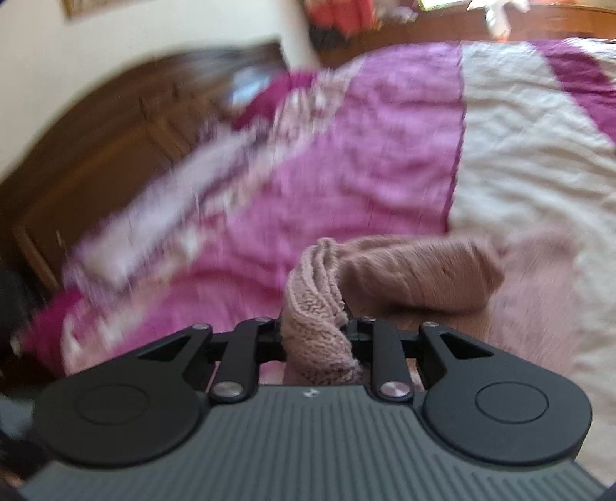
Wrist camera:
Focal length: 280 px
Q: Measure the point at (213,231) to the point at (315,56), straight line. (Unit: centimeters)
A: Around 216.8 cm.
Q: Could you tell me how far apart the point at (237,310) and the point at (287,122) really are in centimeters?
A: Looks like 78.7 cm.
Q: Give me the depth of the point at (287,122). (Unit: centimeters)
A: Around 95.6 cm.
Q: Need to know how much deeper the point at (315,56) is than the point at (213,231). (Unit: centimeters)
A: The point at (315,56) sits 153.2 cm further back.
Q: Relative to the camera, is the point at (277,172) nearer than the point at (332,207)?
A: nope
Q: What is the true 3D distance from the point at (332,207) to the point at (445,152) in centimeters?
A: ~21.4 cm
